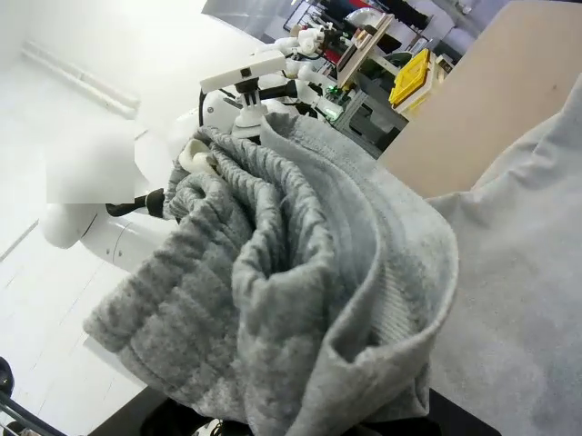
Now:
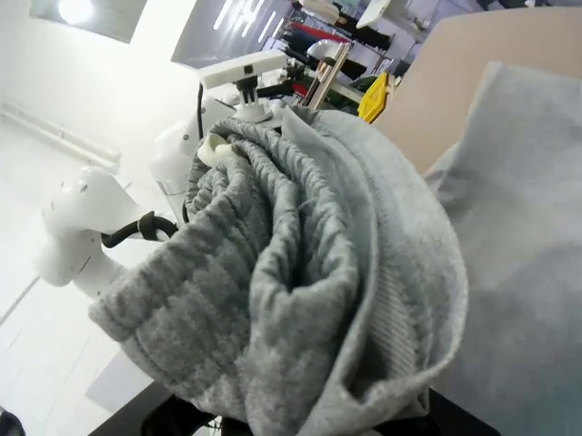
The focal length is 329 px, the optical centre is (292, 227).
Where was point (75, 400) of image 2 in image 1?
[69, 345]
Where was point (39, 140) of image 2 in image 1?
[58, 81]
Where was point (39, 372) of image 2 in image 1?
[35, 315]
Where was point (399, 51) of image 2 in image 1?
[436, 32]
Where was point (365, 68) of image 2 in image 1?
[399, 44]
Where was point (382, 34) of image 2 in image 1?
[420, 13]
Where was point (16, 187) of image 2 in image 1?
[30, 127]
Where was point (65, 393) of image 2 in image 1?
[59, 338]
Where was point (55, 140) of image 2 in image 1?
[74, 82]
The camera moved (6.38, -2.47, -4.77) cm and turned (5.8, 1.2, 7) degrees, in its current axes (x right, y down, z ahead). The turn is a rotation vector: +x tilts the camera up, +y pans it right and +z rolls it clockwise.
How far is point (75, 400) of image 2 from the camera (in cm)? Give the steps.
Same point in image 1: (69, 345)
Lens distortion: too large to triangulate
Estimated depth ≈ 234.0 cm
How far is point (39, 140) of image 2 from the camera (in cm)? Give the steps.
Same point in image 1: (58, 81)
Lens distortion: too large to triangulate
Estimated depth ≈ 404.4 cm
